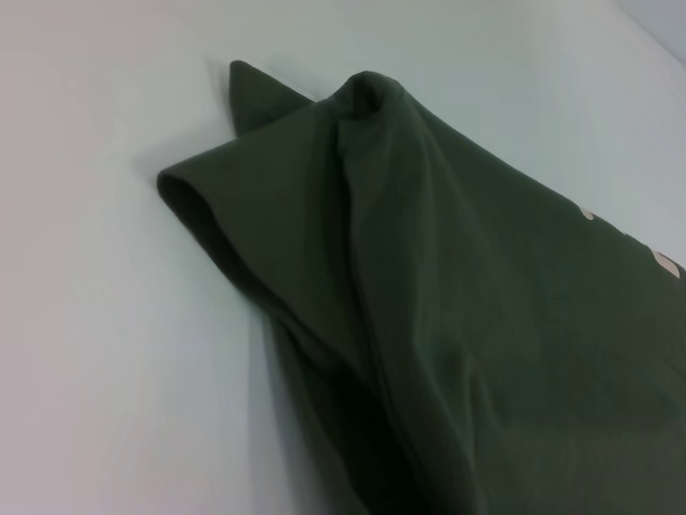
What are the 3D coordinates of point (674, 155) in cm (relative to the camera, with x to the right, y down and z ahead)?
(33.8, -10.6, 65.9)

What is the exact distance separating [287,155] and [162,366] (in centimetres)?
11.0

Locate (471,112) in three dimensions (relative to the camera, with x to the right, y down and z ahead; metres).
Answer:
(0.084, -0.093, 0.409)

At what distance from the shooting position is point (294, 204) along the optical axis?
251 millimetres

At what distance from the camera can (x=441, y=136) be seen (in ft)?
1.156

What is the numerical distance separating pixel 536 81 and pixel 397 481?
396mm

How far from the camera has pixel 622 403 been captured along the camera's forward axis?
0.321 meters

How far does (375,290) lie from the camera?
243 millimetres

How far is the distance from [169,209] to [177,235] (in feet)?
0.033

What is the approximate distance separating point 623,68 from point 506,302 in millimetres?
523

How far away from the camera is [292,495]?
0.619 feet

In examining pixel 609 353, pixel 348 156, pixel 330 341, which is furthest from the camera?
pixel 609 353

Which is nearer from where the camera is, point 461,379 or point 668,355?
point 461,379

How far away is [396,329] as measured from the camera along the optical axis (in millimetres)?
236

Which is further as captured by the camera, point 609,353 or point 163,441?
point 609,353

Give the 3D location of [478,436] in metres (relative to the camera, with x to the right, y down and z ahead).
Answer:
(0.054, 0.066, 0.247)

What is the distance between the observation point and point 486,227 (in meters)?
0.334

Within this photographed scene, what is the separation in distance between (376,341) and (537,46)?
0.426m

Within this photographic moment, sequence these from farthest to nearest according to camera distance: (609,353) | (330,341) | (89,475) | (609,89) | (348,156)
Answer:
(609,89), (609,353), (348,156), (330,341), (89,475)

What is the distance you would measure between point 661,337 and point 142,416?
32.6 centimetres

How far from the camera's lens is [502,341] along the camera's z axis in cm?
28.9

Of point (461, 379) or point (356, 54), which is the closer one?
point (461, 379)

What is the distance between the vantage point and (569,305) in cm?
34.6
